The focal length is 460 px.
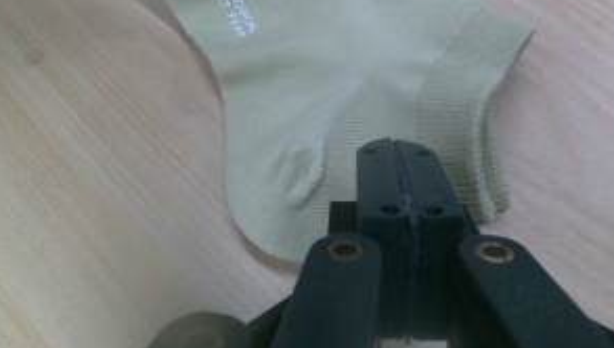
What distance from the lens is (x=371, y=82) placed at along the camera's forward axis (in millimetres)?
128

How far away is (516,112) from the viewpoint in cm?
13.3

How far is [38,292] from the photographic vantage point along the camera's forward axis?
12.2cm

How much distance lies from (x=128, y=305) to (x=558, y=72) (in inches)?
5.58

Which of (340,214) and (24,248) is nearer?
(340,214)

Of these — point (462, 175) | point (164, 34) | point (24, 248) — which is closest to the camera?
point (462, 175)

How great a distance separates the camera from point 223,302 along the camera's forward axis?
0.117 metres

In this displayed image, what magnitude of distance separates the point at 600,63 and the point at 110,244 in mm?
157

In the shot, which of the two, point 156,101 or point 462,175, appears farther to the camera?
point 156,101

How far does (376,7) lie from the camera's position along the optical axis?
0.144 m

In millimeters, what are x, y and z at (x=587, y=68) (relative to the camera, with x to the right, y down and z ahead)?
(91, -34, 137)

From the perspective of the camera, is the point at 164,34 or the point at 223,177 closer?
the point at 223,177

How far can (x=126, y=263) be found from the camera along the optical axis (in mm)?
123

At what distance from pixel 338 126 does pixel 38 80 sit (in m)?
0.096

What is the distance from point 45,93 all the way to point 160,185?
0.164 ft

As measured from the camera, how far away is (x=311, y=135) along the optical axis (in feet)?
0.393

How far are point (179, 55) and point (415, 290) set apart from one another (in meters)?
0.111

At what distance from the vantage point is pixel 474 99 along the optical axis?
0.359ft

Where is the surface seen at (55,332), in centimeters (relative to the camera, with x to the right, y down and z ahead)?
(-6.0, 3.8, 11.7)

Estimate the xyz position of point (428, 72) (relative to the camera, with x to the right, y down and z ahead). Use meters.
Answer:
(0.034, -0.029, 0.124)

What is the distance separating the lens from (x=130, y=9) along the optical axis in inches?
6.17

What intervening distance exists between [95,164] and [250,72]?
0.167 feet

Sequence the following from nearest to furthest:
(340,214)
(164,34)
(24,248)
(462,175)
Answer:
1. (340,214)
2. (462,175)
3. (24,248)
4. (164,34)
